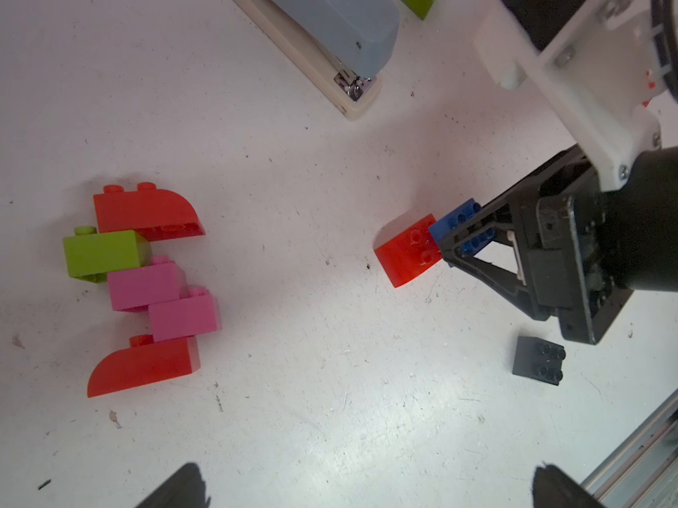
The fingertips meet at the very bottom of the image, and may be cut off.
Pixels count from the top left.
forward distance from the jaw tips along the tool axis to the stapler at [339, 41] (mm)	184
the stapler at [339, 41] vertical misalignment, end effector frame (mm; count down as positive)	-125
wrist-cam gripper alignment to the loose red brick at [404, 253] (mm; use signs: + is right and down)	[30, -3]
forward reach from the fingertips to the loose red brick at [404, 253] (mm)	169
